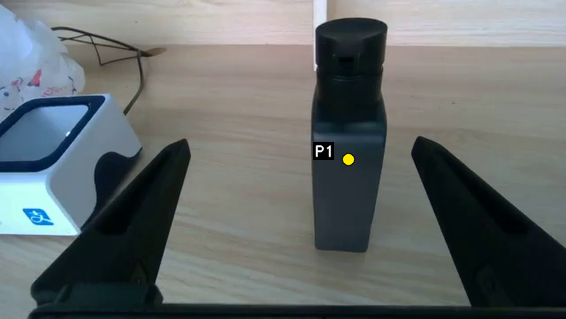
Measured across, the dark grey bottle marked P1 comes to 0.033 meters.
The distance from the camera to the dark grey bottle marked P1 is 0.136 meters.
